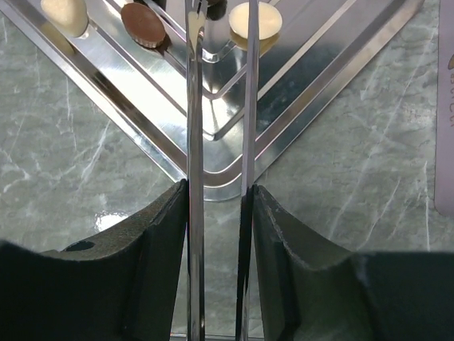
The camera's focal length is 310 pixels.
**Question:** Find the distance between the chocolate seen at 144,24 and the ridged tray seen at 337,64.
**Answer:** About 153 millimeters

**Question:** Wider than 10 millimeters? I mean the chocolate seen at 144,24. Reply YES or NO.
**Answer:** YES

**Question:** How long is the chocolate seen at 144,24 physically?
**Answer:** About 38 millimeters

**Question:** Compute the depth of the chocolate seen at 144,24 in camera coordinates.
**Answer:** About 232 millimeters

